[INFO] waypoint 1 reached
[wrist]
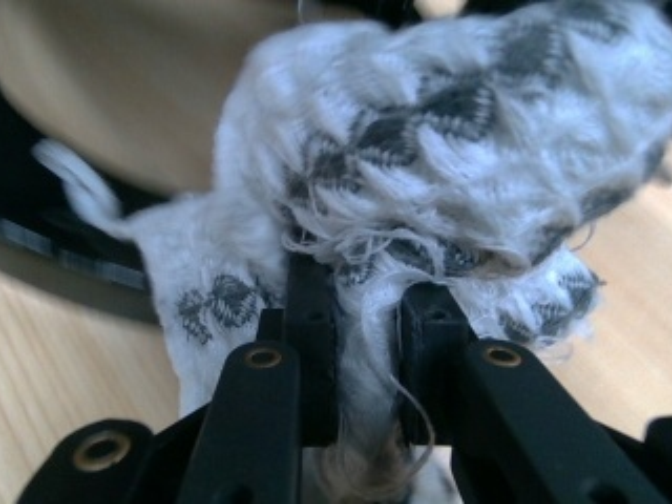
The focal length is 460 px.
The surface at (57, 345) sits 11.6 cm from the camera.
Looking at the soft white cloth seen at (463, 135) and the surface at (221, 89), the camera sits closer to the soft white cloth seen at (463, 135).
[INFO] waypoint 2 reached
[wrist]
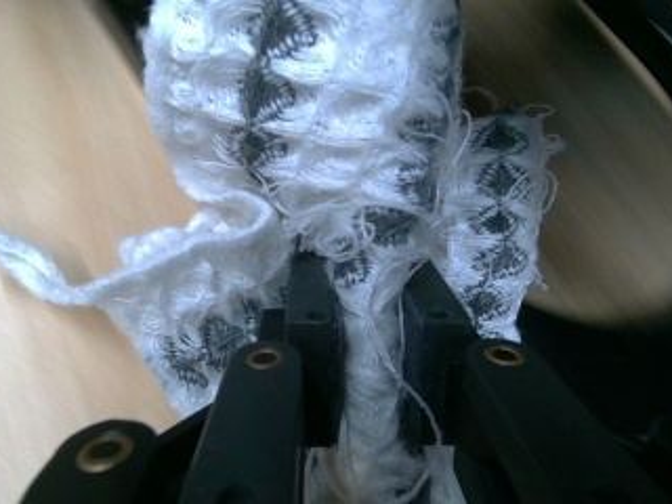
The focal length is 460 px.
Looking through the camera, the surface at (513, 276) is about 11.1 cm away.
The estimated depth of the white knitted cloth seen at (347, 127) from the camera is 9.0 cm.
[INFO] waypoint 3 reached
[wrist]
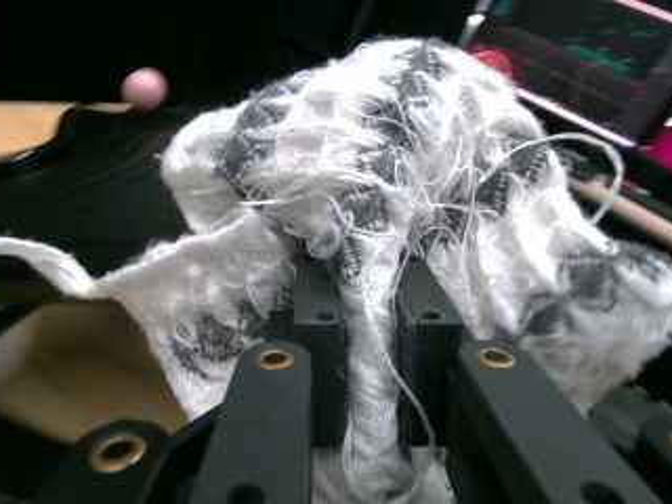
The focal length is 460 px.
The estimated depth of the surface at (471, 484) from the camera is 6.9 cm.
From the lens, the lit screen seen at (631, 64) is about 136.6 cm away.
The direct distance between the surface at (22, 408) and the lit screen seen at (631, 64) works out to 165.7 cm.
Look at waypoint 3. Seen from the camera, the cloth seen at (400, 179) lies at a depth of 9.3 cm.
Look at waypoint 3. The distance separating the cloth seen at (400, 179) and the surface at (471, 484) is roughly 5.6 cm.
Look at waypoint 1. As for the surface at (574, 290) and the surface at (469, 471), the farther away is the surface at (574, 290).
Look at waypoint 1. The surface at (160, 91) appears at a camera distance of 18.9 cm.
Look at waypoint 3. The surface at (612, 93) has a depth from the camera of 140.4 cm.
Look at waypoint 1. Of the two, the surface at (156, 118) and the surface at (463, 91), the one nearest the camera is the surface at (463, 91).
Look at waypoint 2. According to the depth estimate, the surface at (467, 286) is 11.1 cm from the camera.
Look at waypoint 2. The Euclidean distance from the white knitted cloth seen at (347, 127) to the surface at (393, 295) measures 3.4 cm.
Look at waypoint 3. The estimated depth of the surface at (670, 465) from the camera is 5.4 cm.
